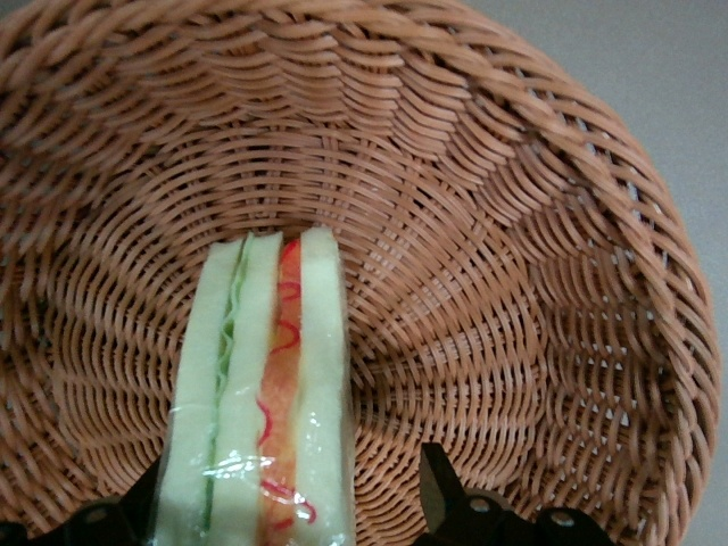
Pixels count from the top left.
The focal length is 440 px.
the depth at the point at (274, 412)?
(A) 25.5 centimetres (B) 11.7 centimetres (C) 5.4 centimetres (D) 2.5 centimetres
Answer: (B)
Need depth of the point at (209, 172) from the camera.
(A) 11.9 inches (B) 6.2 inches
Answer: (B)
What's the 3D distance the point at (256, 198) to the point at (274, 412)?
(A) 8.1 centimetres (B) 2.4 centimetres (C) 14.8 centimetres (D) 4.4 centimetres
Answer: (A)
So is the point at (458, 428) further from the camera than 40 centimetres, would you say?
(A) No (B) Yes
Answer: (A)
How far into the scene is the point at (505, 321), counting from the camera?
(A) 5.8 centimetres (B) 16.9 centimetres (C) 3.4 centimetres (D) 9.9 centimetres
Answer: (B)
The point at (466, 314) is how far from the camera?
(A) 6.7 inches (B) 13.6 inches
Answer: (A)
